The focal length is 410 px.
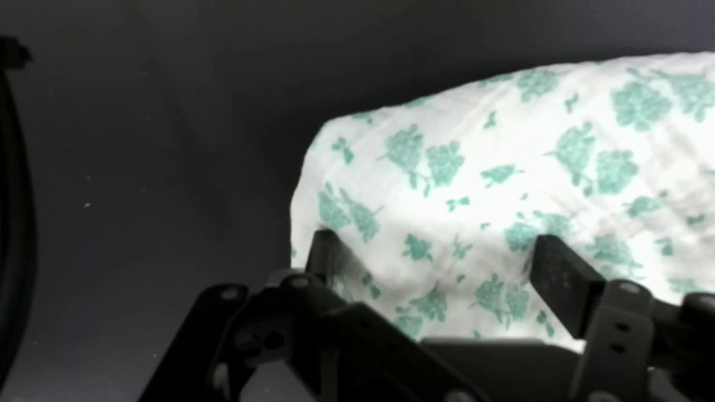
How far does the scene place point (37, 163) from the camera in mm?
176

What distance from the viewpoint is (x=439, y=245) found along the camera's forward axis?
5.85 inches

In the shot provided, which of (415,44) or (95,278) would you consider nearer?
(415,44)

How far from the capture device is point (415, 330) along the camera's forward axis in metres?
0.160

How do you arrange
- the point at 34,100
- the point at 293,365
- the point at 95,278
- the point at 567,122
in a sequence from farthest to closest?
1. the point at 95,278
2. the point at 34,100
3. the point at 567,122
4. the point at 293,365

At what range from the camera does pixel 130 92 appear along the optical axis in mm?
161

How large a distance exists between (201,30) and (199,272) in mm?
106

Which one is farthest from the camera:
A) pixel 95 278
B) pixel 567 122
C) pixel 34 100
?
pixel 95 278

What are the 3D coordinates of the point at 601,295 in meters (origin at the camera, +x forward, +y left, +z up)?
(0.122, -0.072, -0.028)

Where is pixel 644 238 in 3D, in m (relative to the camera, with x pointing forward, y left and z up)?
(0.146, -0.101, -0.013)

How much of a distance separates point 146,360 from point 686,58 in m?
0.269

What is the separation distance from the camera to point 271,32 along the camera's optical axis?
149 mm

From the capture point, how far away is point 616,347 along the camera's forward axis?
0.284ft

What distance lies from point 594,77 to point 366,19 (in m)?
0.080

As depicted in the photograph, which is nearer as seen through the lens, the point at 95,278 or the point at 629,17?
the point at 629,17

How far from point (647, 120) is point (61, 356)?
28.9 cm

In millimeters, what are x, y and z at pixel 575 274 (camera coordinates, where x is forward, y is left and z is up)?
(131, -69, -23)

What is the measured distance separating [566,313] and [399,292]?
57 millimetres

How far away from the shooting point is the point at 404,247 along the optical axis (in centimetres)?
14.9

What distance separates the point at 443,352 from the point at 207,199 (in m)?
0.125

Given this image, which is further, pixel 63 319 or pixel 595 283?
pixel 63 319

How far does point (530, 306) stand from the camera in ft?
0.522

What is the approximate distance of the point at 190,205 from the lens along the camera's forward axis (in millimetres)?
179
